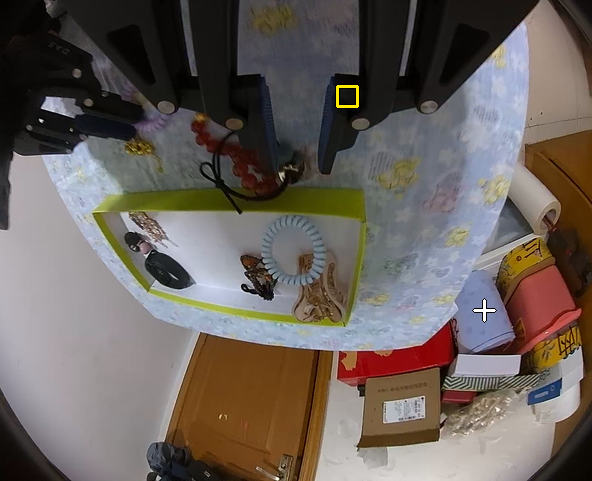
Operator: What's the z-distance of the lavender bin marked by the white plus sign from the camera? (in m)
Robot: Around 0.453 m.
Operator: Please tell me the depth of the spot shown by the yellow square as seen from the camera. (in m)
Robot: Maybe 0.068 m.
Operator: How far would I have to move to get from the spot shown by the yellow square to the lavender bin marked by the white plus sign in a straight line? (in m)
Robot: About 0.698 m.
